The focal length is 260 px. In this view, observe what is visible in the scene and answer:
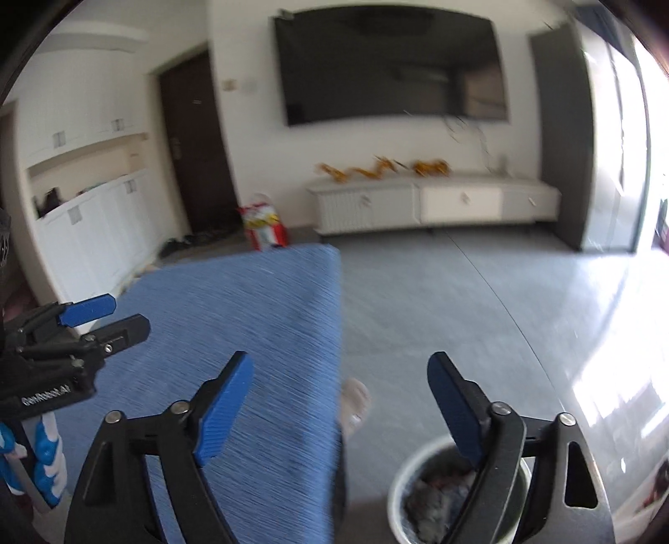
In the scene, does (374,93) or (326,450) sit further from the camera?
(374,93)

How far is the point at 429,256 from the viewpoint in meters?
1.41

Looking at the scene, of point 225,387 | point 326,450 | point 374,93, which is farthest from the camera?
point 374,93

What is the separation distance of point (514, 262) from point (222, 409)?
5.198 ft

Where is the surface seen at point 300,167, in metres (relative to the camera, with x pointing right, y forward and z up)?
(-0.264, 1.599, 0.792)

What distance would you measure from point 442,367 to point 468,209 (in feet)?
5.37

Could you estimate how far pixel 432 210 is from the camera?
147.1cm

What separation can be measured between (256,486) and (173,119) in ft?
9.93

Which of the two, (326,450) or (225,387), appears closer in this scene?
(225,387)

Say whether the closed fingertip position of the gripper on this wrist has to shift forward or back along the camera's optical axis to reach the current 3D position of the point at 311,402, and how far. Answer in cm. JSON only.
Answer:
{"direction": "forward", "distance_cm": 12.0}

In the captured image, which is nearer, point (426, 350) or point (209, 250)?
point (426, 350)

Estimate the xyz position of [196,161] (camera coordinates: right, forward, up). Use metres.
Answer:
(-1.461, 2.116, 1.258)

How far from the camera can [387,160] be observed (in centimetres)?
149.3

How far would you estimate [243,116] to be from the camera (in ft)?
4.63

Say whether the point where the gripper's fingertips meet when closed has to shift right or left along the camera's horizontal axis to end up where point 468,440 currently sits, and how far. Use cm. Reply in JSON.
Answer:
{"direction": "right", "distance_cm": 4.4}

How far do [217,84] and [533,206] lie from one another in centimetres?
240.2

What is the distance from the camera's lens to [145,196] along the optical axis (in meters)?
1.91

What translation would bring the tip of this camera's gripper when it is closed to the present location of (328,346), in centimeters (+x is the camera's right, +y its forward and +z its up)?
(-1.6, 19.3, -4.2)

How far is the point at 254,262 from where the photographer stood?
1.773 feet

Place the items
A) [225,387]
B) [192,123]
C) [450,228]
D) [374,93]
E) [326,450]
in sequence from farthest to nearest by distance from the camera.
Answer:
[192,123], [450,228], [374,93], [326,450], [225,387]

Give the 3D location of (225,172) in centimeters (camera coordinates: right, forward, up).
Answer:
(-111.8, 218.2, 110.3)

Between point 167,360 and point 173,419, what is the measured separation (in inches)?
13.15

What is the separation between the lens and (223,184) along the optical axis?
2.25m

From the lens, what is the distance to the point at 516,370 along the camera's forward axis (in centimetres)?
69.6

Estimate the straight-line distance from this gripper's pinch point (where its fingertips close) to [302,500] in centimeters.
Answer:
15.4

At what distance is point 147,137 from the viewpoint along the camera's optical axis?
1726 mm

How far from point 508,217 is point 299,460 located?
183.4cm
